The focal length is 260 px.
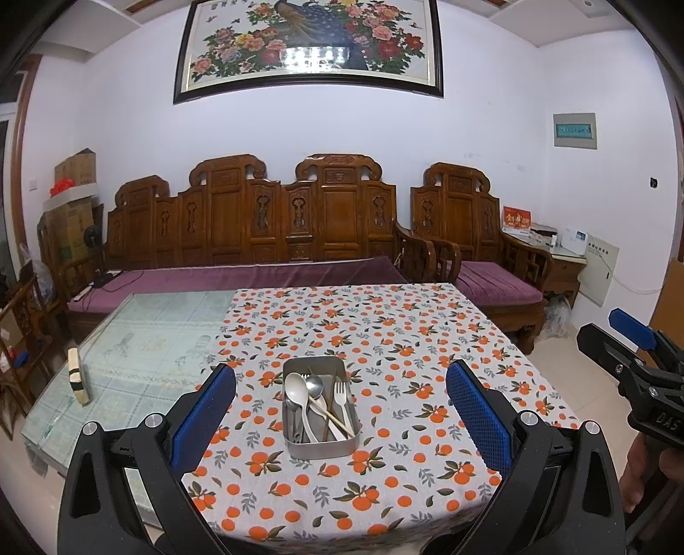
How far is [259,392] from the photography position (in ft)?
1.625

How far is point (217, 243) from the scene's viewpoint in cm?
149.0

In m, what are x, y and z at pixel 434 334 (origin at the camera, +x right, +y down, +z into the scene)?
(0.259, 0.122, 0.699)

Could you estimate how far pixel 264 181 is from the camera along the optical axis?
57.16 inches

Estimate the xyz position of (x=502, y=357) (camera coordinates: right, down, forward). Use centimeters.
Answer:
(42.5, 17.8, 58.5)

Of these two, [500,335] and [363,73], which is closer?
[500,335]

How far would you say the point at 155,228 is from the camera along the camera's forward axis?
1.420 m

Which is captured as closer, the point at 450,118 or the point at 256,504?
the point at 256,504

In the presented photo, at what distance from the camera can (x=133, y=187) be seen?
4.352 ft

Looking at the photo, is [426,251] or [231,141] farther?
[231,141]

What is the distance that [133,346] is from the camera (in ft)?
1.912

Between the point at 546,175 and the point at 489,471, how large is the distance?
228.8cm

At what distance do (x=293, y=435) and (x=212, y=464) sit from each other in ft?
0.508

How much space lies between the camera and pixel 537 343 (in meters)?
1.406

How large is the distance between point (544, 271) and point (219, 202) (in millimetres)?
1995

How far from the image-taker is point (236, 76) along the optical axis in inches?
45.52

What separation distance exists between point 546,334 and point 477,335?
1.329m

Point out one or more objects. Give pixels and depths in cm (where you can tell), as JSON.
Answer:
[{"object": "carved wooden sofa", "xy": [257, 222], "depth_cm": 149.4}, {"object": "glass tabletop", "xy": [141, 342]}, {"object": "white fork", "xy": [341, 393], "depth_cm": 49.3}, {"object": "small white block", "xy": [78, 376]}, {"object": "orange-patterned tablecloth", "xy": [385, 342], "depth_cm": 66.4}, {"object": "small metal tray", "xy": [322, 448], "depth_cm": 34.8}]
